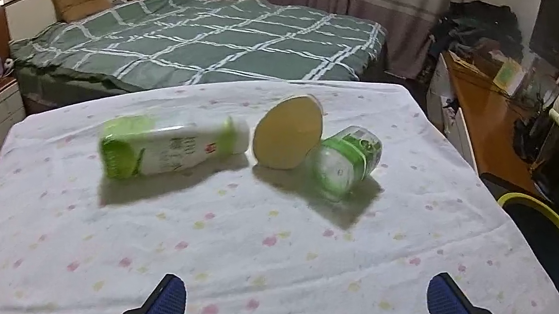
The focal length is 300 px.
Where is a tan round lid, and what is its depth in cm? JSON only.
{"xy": [287, 132], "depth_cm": 27.1}
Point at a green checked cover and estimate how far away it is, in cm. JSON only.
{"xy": [166, 40], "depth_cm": 114.2}
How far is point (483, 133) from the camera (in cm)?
87.7
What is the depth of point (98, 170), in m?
0.257
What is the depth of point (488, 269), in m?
0.239
